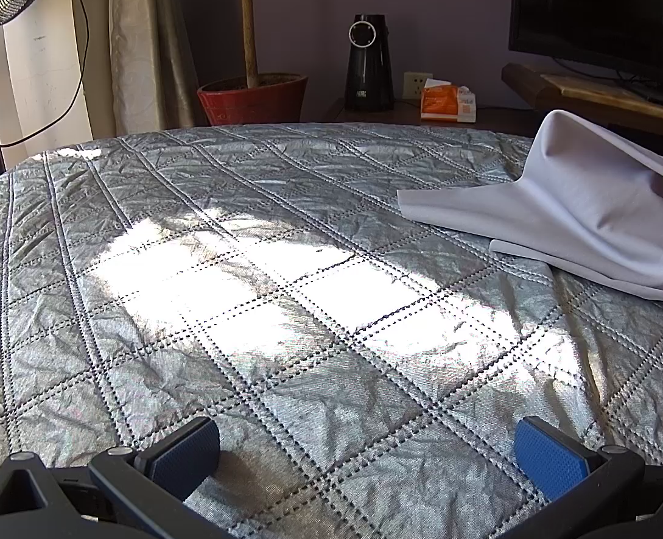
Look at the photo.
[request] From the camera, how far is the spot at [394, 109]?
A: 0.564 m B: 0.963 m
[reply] B
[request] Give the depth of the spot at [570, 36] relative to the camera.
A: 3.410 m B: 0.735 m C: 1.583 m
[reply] B
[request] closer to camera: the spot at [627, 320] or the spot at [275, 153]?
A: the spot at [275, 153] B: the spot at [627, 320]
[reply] B
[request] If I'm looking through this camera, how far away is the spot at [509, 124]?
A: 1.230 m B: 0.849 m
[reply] B
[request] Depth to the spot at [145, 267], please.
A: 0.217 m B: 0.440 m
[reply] A
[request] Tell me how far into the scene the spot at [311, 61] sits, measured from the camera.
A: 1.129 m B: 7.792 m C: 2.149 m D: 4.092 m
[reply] A
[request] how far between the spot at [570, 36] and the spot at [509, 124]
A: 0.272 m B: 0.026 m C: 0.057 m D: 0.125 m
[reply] A
